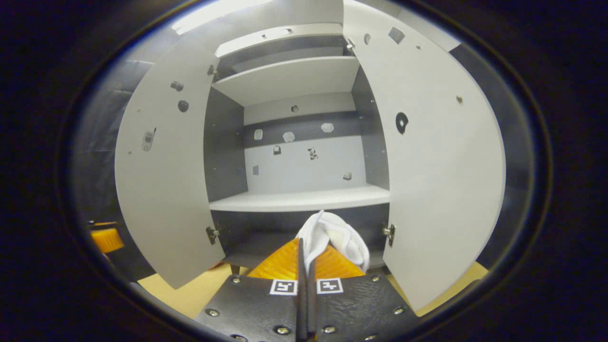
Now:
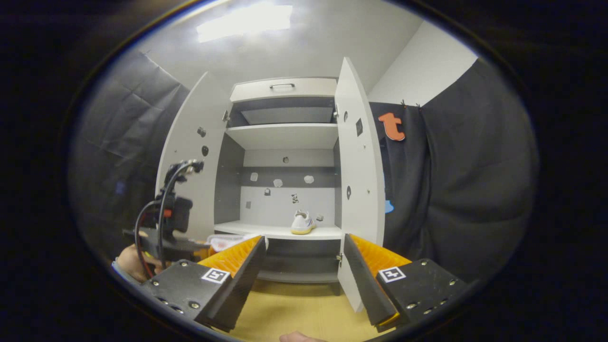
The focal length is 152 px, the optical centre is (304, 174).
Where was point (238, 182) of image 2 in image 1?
[240, 145]
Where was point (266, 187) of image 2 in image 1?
[274, 144]
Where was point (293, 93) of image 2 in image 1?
[291, 35]
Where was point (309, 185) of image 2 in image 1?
[328, 135]
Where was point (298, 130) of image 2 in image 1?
[304, 66]
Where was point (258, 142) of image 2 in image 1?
[257, 92]
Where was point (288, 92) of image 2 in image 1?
[284, 36]
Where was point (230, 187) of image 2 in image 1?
[230, 152]
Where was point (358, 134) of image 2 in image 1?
[398, 41]
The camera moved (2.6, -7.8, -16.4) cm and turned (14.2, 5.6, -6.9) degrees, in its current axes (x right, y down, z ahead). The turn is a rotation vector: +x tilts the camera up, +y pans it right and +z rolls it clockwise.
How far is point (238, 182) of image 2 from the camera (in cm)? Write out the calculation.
In image 1: (240, 145)
Lens distortion: too large to triangulate
Estimated depth ≈ 77.8 cm
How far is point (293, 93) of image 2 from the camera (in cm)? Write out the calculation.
In image 1: (291, 35)
Lens distortion: too large to triangulate
Estimated depth ≈ 62.1 cm
